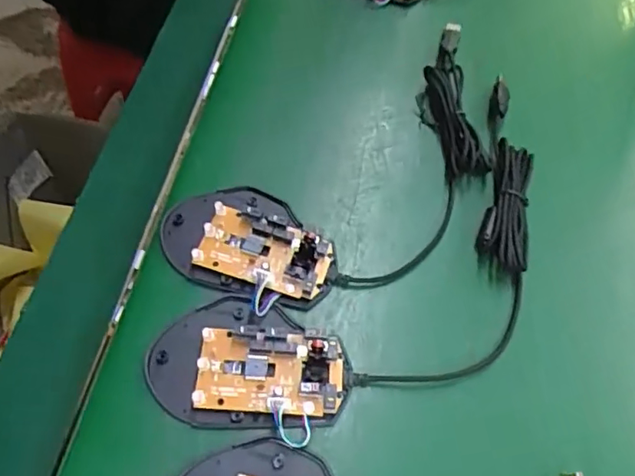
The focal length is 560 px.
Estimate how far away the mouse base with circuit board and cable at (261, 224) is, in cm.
37.9
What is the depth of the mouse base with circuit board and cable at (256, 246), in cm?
33.9
